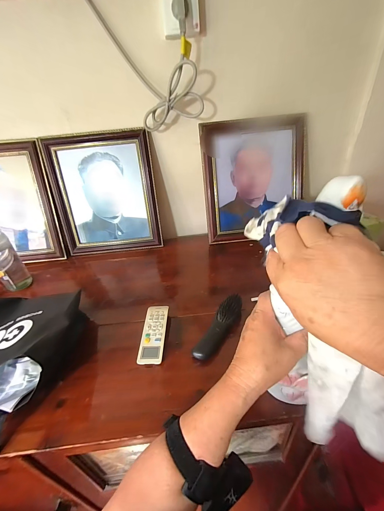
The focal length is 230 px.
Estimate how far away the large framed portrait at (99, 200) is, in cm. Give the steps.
Edges: (92, 132), (108, 251)
True size across the line of sight ≈ 39.6 cm
Apparent size = sqrt((108 - 92)^2 + (251 - 132)^2) = 120 px
Depth = focal length * true size / apparent size = 230 * 39.6 / 120 = 75.9 cm
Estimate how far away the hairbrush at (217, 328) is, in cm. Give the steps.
Edges: (239, 296), (200, 361)
True size across the line of sight ≈ 15.5 cm
Apparent size = sqrt((239 - 200)^2 + (361 - 296)^2) = 76 px
Depth = focal length * true size / apparent size = 230 * 15.5 / 76 = 46.9 cm
